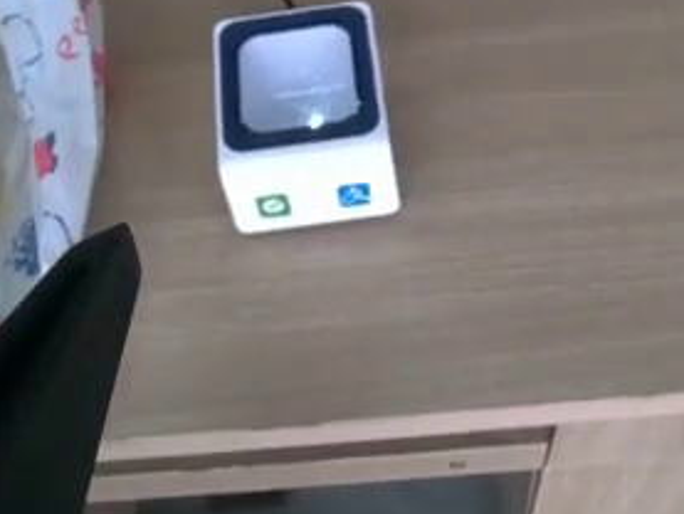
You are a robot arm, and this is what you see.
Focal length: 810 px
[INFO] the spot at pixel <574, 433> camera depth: 19.4 inches.
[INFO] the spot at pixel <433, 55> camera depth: 21.6 inches.
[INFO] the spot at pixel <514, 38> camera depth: 21.7 inches.
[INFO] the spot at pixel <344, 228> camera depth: 18.9 inches.
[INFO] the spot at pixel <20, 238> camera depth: 19.4 inches.
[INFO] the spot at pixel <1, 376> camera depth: 3.5 inches.
